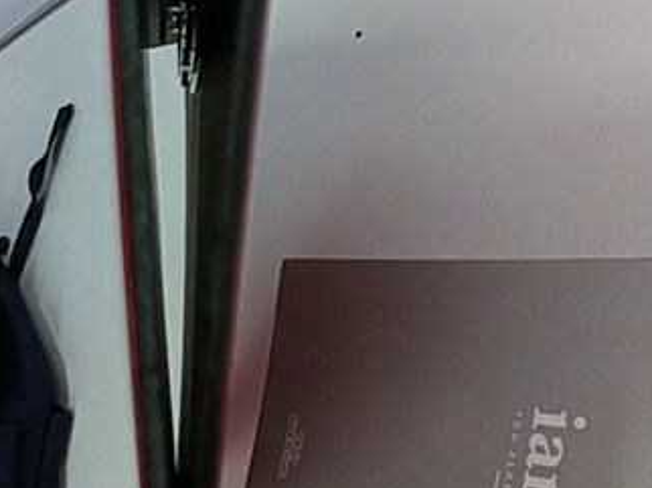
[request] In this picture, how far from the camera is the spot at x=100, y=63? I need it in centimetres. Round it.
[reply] Roughly 54cm.
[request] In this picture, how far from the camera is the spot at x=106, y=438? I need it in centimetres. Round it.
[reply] Roughly 41cm.
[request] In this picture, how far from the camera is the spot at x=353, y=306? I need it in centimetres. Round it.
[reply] Roughly 27cm.
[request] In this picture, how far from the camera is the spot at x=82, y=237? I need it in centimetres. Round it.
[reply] Roughly 48cm.
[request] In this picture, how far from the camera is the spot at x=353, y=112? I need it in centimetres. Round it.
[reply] Roughly 35cm.
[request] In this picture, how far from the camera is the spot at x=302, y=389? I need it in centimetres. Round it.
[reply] Roughly 28cm.
